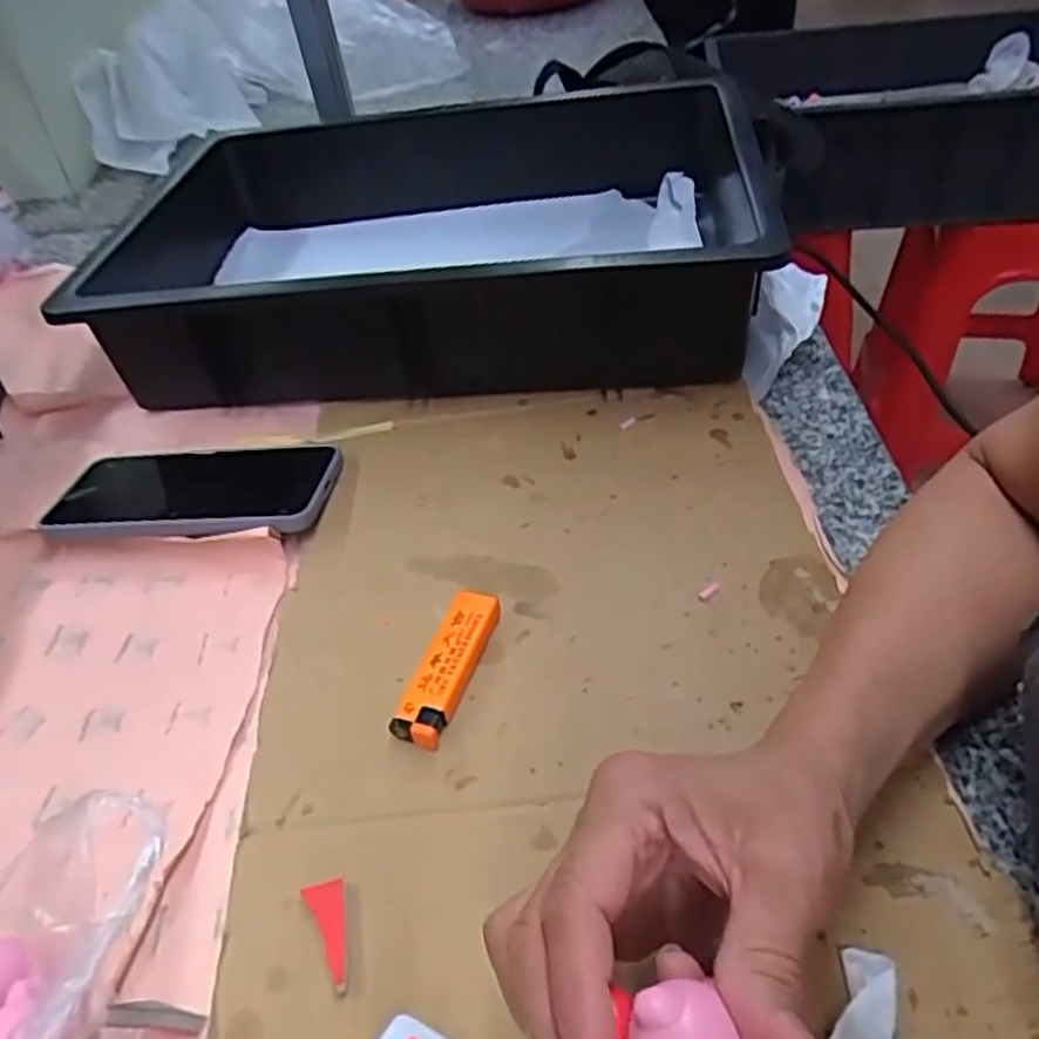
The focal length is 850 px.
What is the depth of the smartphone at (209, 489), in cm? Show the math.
Opposite edges: (66, 491), (331, 489)
Actual size across the view: about 15.6 cm
Size in pixels = sqrt((331 - 66)^2 + (491 - 489)^2) = 265 px
Distance from the camera = focal length * actual size / size in pixels = 850 * 15.6 / 265 = 50.0 cm
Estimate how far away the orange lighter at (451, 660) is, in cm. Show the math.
Opposite edges: (483, 593), (409, 742)
Actual size across the view: about 7.7 cm
Size in pixels = sqrt((483 - 409)^2 + (742 - 593)^2) = 166 px
Distance from the camera = focal length * actual size / size in pixels = 850 * 7.7 / 166 = 39.4 cm
